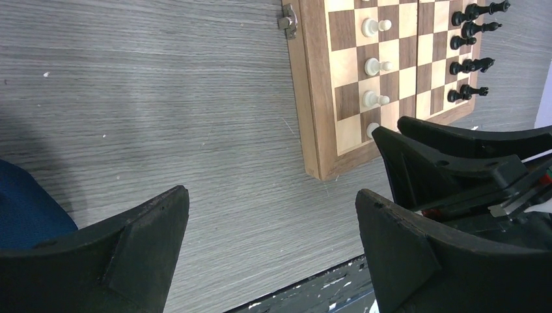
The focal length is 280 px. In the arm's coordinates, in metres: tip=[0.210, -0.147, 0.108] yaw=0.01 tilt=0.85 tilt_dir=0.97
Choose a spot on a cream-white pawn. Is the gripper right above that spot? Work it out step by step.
Cream-white pawn: pixel (372, 100)
Going straight down, the gripper lands at: (208, 159)
Error right in the image ~ 0.156 m
Error up in the image ~ 0.045 m
Image right, in the arm's axes = (cos(yaw), sin(yaw)) = (cos(0.01), sin(0.01)) = (1.000, 0.010)
Image up, in the arm's axes = (-sin(yaw), cos(yaw)) = (-0.010, 1.000)
Move = error right * image right + error up * image up = 0.156 * (1.000, 0.010) + 0.045 * (-0.010, 1.000) = (0.156, 0.047) m
Target = tip + move = (0.210, -0.147) + (0.156, 0.047) = (0.366, -0.100) m
Distance to move = sqrt(0.156**2 + 0.047**2) = 0.163 m
Lined up (within 0.02 m)? 0.163 >= 0.02, so no
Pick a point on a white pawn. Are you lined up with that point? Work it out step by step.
White pawn: pixel (372, 26)
Going straight down, the gripper lands at: (208, 159)
Error right in the image ~ 0.142 m
Error up in the image ~ 0.110 m
Image right, in the arm's axes = (cos(yaw), sin(yaw)) = (cos(0.01), sin(0.01)) = (1.000, 0.010)
Image up, in the arm's axes = (-sin(yaw), cos(yaw)) = (-0.010, 1.000)
Move = error right * image right + error up * image up = 0.142 * (1.000, 0.010) + 0.110 * (-0.010, 1.000) = (0.141, 0.111) m
Target = tip + move = (0.210, -0.147) + (0.141, 0.111) = (0.351, -0.036) m
Distance to move = sqrt(0.141**2 + 0.111**2) = 0.179 m
Lined up (within 0.02 m)? 0.179 >= 0.02, so no
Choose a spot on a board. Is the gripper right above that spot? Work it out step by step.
Board: pixel (332, 50)
Going straight down, the gripper lands at: (208, 159)
Error right in the image ~ 0.103 m
Error up in the image ~ 0.087 m
Image right, in the arm's axes = (cos(yaw), sin(yaw)) = (cos(0.01), sin(0.01)) = (1.000, 0.010)
Image up, in the arm's axes = (-sin(yaw), cos(yaw)) = (-0.010, 1.000)
Move = error right * image right + error up * image up = 0.103 * (1.000, 0.010) + 0.087 * (-0.010, 1.000) = (0.102, 0.088) m
Target = tip + move = (0.210, -0.147) + (0.102, 0.088) = (0.312, -0.059) m
Distance to move = sqrt(0.102**2 + 0.088**2) = 0.135 m
Lined up (within 0.02 m)? 0.135 >= 0.02, so no
